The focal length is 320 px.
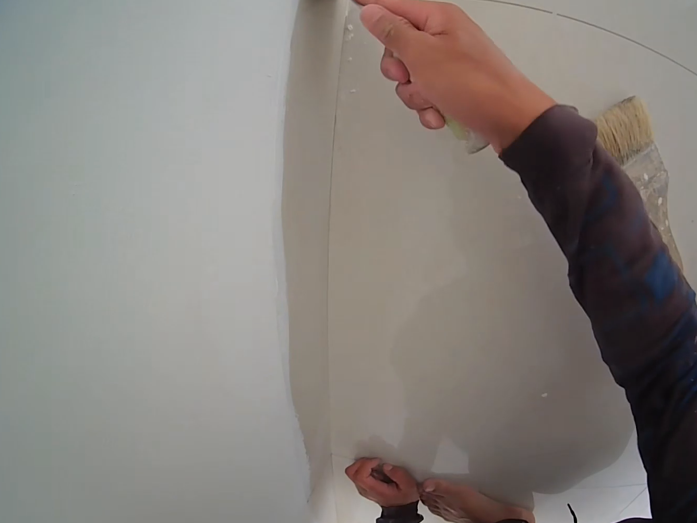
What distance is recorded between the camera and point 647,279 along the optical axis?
0.129 meters

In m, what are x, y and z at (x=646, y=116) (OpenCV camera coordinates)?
(0.246, -0.134, 0.162)

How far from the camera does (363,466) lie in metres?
0.397

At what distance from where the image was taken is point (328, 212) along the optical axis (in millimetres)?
314

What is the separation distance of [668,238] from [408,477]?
459 mm

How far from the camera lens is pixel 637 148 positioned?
174 mm

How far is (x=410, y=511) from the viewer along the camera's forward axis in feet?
1.264

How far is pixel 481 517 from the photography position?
13.56 inches

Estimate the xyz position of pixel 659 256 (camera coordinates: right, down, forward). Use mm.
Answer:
(186, -8, 126)

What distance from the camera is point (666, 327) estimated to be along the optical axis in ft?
0.406

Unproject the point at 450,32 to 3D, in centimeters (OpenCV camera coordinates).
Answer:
(5.0, -12.5, 13.4)

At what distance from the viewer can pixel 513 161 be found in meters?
0.169

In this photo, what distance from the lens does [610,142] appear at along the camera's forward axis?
7.19 inches
